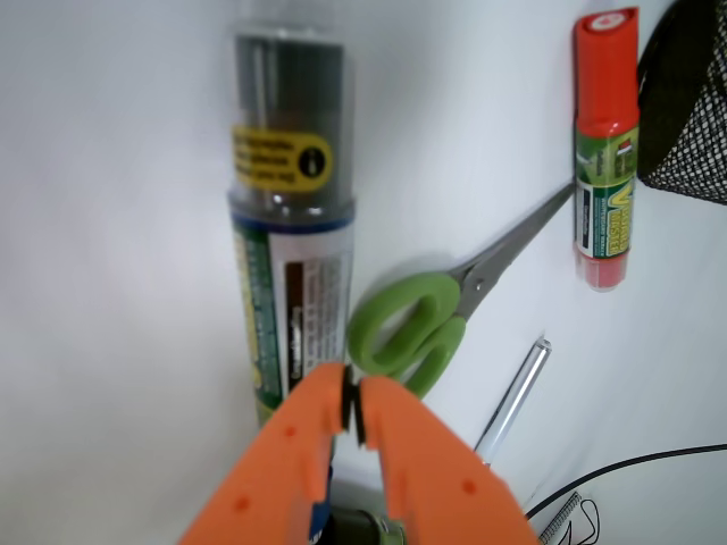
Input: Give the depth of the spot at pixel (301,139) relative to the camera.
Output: 5.6 cm
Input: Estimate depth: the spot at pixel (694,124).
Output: 15.3 cm
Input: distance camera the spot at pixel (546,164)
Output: 14.1 cm
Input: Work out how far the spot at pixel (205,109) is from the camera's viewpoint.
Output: 6.5 cm
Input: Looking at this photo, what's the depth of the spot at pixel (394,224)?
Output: 10.4 cm
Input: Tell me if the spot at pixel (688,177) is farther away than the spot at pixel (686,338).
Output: Nope
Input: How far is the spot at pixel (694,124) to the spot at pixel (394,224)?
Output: 13.9 cm
